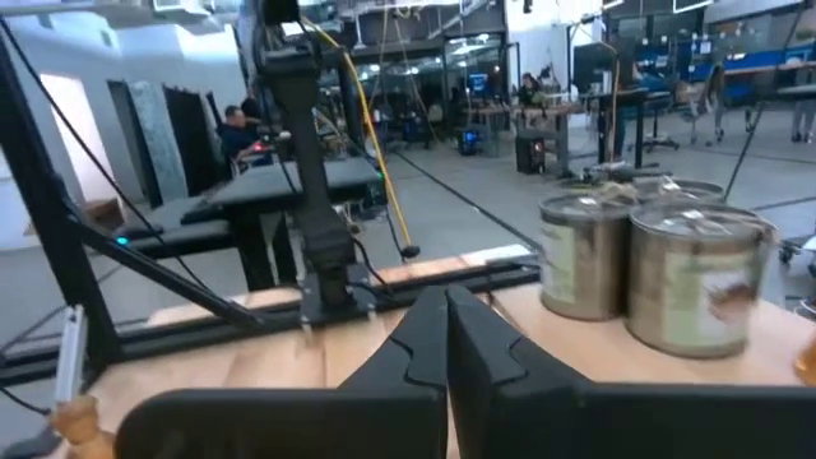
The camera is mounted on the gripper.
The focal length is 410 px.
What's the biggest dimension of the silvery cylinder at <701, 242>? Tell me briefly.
In real life, the silvery cylinder at <701, 242> is about 10.8 cm long.

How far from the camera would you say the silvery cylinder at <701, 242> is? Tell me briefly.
From the lens, the silvery cylinder at <701, 242> is about 25.7 cm away.

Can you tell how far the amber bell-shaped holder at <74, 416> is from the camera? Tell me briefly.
Looking through the camera, the amber bell-shaped holder at <74, 416> is about 39.5 cm away.

